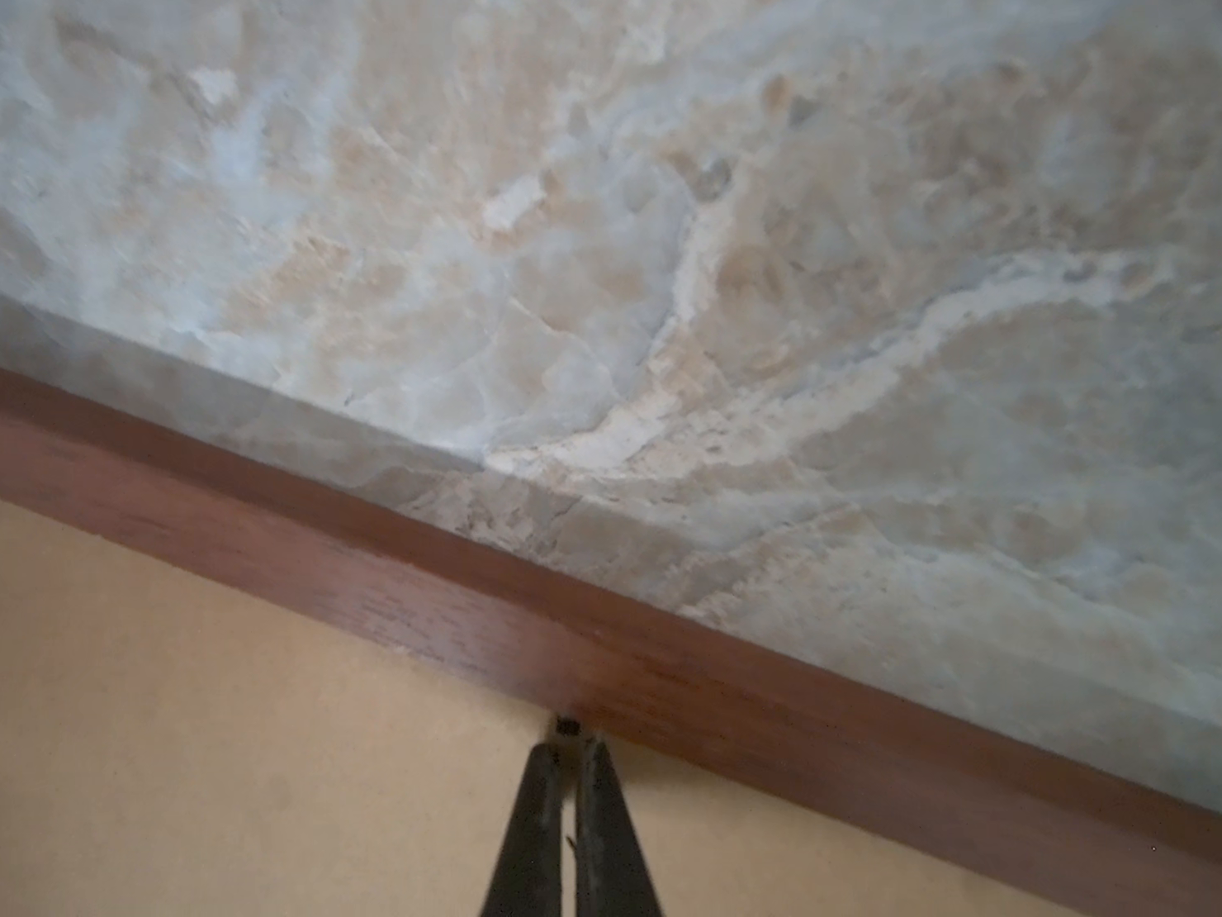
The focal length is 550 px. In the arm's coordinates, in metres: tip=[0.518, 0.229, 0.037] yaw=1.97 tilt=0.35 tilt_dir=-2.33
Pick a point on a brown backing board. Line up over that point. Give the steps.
Brown backing board: pixel (1068, 832)
Where the gripper would land: (579, 734)
Error right in the image ≈ 0.075 m
Error up in the image ≈ 0.001 m
Image right, in the arm's axes = (cos(yaw), sin(yaw)) = (cos(1.97), sin(1.97)) = (-0.389, 0.921)
Image up, in the arm's axes = (-sin(yaw), cos(yaw)) = (-0.921, -0.389)
Move = error right * image right + error up * image up = 0.075 * (-0.389, 0.921) + 0.001 * (-0.921, -0.389) = (-0.030, 0.069) m
New position = tip + move = (0.518, 0.229) + (-0.030, 0.069) = (0.488, 0.298) m
Distance to move = sqrt((-0.030)^2 + 0.069^2) = 0.075 m
Lined up to begin with (within 0.02 m)? 0.075 >= 0.02, so no
